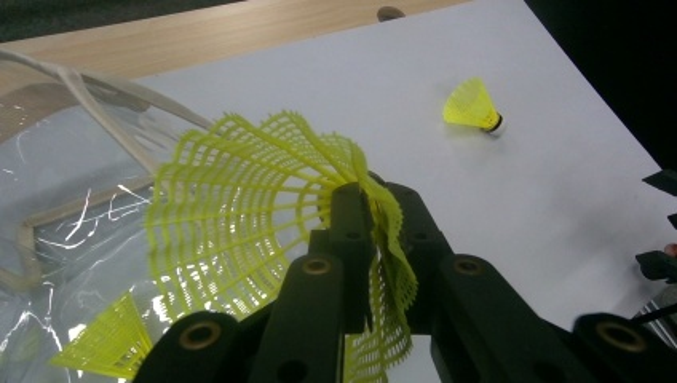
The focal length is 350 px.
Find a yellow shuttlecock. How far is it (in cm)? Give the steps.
Position in the image: (468, 107)
Endpoints: (451, 122), (491, 100)
Apparent size = sqrt((491 - 451)**2 + (122 - 100)**2) = 46 px
True size ~ 5.5 cm
Distance from the camera = focal length * true size / apparent size = 350 * 5.5 / 46 = 41.8 cm
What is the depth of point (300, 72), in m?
0.435
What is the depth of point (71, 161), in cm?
32.6
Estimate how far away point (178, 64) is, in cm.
41.6
